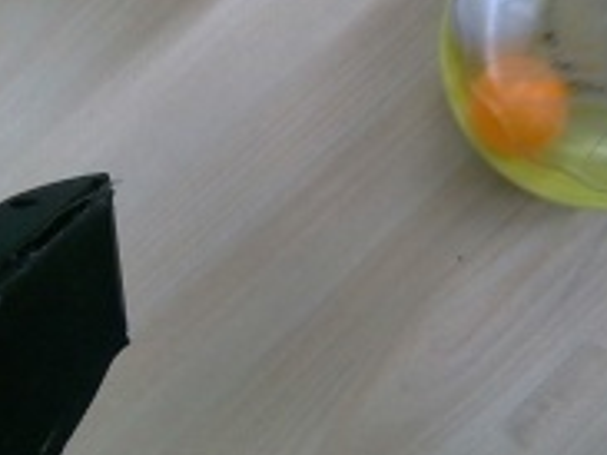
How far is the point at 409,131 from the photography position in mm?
224

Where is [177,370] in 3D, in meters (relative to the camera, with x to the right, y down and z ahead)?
(-0.035, 0.041, 0.221)

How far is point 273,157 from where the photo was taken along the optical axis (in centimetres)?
22.6

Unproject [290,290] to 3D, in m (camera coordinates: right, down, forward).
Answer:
(-0.003, 0.019, 0.222)

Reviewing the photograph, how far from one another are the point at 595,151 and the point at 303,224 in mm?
90

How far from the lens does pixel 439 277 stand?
0.220m

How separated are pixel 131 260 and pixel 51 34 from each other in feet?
0.248

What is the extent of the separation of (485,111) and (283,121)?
70mm

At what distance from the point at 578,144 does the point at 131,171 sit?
132 millimetres

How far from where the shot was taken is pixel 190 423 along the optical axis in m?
0.220

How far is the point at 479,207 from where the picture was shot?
221 millimetres

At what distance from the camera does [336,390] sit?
0.717 ft

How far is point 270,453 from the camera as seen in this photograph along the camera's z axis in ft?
0.715

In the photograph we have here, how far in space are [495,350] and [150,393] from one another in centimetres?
10.2

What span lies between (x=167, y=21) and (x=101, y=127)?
3.9 centimetres

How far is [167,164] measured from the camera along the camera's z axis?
0.227 m

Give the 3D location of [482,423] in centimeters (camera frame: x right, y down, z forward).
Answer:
(5.4, 5.8, 21.6)

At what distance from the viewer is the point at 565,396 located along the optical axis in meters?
0.216
